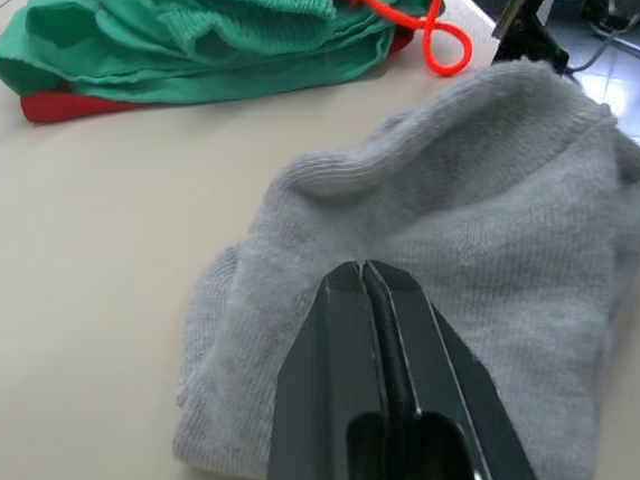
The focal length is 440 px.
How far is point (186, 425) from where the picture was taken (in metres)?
0.09

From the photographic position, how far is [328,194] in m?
0.10

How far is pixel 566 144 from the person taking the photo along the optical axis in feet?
0.34

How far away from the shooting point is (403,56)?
0.29 m

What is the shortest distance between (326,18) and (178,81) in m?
0.09

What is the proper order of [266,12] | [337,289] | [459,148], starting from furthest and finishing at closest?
[266,12] > [459,148] > [337,289]

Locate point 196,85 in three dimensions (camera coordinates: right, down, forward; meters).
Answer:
(-0.069, -0.086, 0.242)

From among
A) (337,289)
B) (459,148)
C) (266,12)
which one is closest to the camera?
(337,289)

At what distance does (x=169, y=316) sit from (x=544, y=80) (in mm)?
122

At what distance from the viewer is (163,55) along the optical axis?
23.9 centimetres

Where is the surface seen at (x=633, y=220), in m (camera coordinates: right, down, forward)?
(0.084, -0.005, 0.118)

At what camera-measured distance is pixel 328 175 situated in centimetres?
10.3

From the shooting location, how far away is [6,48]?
0.22m

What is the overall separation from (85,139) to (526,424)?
241mm

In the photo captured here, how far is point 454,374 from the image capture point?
6.3 cm

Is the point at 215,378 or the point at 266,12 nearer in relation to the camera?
the point at 215,378

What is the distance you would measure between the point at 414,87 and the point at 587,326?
0.655 feet

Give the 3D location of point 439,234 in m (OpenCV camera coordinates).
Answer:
(0.029, -0.001, 0.106)

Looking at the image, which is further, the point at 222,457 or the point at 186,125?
the point at 186,125

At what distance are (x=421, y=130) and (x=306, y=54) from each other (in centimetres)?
16.6

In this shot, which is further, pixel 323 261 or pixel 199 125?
pixel 199 125

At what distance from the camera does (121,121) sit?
245 millimetres

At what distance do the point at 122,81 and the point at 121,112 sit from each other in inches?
0.81
